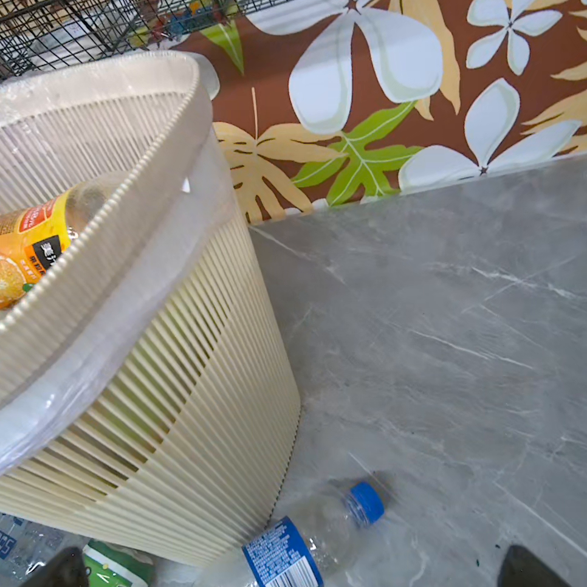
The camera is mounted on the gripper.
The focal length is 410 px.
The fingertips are 271 millimeters off the floor.
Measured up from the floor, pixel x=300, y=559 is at 56 millimeters.
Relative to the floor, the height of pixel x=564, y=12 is 153 millimeters.
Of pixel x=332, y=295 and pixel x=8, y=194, pixel x=332, y=295 is lower.
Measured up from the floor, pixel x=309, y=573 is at 49 millimeters.
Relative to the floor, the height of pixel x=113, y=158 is 244 millimeters.
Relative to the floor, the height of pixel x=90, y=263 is 295 millimeters.
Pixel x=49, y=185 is 235 millimeters above the floor.
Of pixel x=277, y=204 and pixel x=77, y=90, pixel x=77, y=90 is higher.
